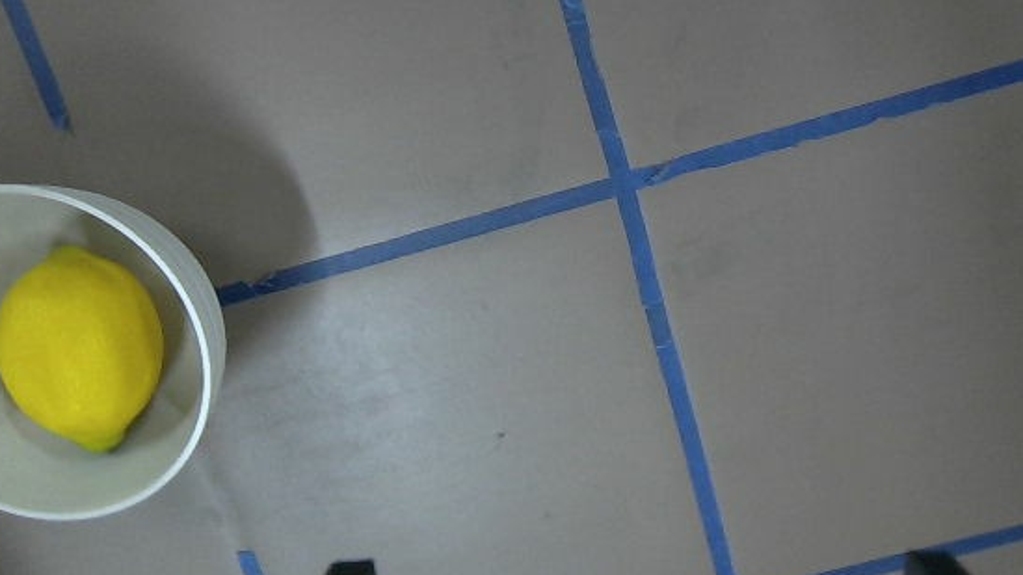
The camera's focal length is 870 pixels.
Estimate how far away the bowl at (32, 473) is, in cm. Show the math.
Actual size ≈ 14.3 cm
Edge pixels: (98, 196), (98, 516)
Size in pixels = 516 − 196 = 320 px
Distance = focal length × actual size / size in pixels = 870 × 14.3 / 320 = 38.9 cm
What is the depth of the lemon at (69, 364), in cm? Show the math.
Actual size ≈ 7.7 cm
Edge pixels: (40, 423), (119, 265)
Size in pixels = √((119 − 40)² + (423 − 265)²) = 177 px
Distance = focal length × actual size / size in pixels = 870 × 7.7 / 177 = 37.8 cm
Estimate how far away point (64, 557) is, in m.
0.469
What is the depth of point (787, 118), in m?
0.401
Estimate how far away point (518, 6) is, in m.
0.387
